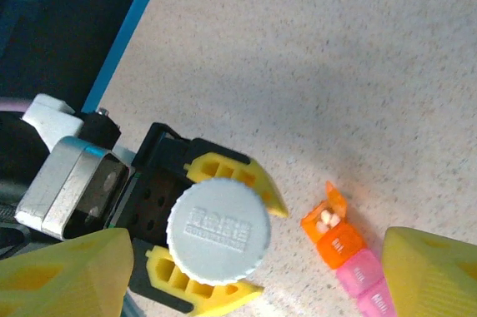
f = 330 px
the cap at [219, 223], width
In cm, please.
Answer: Close to 4.1 cm.
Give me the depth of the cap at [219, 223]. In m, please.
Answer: That's 0.128 m.
